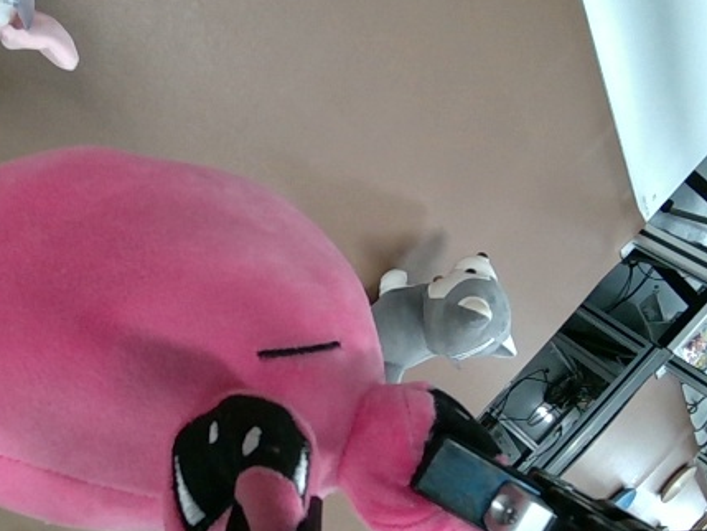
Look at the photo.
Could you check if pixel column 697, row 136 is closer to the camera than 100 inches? Yes.
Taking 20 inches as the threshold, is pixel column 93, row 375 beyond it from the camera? No.
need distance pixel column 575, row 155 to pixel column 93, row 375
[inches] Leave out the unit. 36.3
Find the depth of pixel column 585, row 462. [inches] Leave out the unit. 73.3
